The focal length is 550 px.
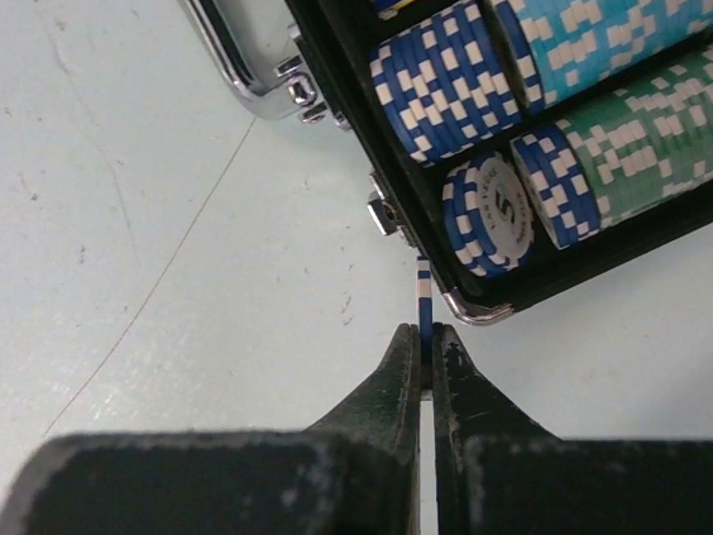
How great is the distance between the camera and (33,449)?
0.880 feet

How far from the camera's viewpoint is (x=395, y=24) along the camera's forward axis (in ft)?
0.533

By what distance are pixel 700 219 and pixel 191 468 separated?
17.8cm

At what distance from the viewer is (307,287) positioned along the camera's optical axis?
225mm

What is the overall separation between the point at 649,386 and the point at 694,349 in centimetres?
2.5

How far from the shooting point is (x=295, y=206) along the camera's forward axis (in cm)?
21.4

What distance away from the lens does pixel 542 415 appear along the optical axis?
0.234m

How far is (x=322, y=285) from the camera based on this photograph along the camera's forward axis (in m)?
0.224

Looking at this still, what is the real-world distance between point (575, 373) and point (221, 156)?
0.169 metres

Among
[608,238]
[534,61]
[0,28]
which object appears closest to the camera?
[534,61]

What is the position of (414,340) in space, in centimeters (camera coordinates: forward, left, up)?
(12.3, -1.3, -1.7)

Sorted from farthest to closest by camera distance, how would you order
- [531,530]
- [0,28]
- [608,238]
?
[0,28]
[608,238]
[531,530]

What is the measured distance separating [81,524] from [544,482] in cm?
2.7

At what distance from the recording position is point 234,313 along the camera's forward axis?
23.3 centimetres

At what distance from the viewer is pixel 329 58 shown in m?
0.162

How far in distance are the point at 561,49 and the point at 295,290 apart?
13.5cm

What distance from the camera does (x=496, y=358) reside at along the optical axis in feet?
0.743

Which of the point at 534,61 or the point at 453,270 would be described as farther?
the point at 453,270

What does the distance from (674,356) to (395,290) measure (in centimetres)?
12.4

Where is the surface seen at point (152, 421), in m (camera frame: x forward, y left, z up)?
(0.255, 0.090, -0.069)

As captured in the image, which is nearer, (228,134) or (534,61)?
(534,61)

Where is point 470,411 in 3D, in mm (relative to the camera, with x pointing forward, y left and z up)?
(82, -18, -22)

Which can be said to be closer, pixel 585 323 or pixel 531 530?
pixel 531 530
